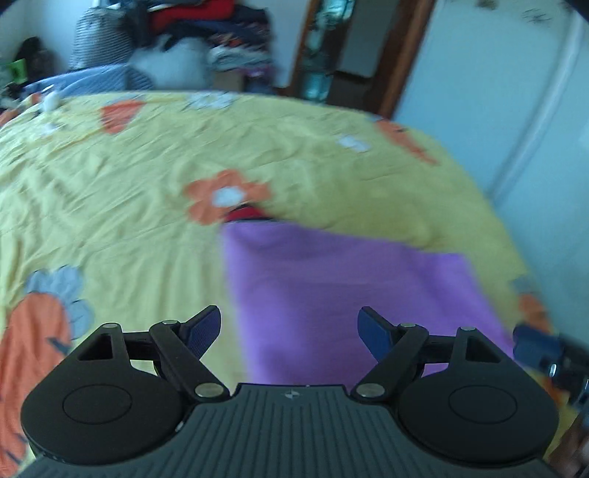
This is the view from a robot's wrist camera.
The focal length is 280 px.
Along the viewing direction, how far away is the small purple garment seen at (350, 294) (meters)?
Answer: roughly 0.232 meters
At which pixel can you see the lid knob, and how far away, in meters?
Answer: no lid knob in this image
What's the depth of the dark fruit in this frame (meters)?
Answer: not in the image
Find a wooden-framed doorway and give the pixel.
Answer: (324, 55)
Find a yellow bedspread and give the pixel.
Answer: (129, 202)
